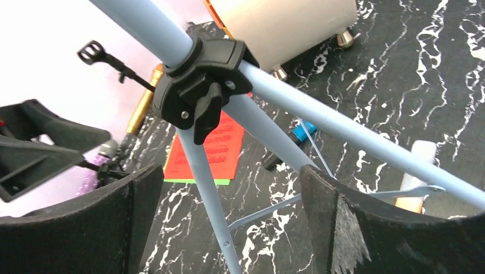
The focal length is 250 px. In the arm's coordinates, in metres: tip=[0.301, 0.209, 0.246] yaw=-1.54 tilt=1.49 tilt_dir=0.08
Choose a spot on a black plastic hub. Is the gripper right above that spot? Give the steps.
Black plastic hub: pixel (197, 85)
Going straight down, the gripper lands at: (229, 168)
Offset right in the image ≈ 0.017 m (as if seen from straight overhead; perspective puts the point's pixel left of the landing spot)
Offset up in the image ≈ 0.020 m
Image right, in the arm's axes = (cos(yaw), sin(yaw)) = (cos(-1.54), sin(-1.54)) = (0.031, -1.000)
Image up, in the arm's axes = (-sin(yaw), cos(yaw)) = (1.000, 0.031)
Move = offset right × image right + offset up × image up = 0.017 × (0.031, -1.000) + 0.020 × (1.000, 0.031) = (0.021, -0.016) m
New position = tip + move = (0.301, 0.209) + (0.021, -0.016) = (0.322, 0.193) m
Length of the move = √(0.021² + (-0.016)²) = 0.026 m
Lined up (within 0.02 m)? 0.026 ≥ 0.02, so no
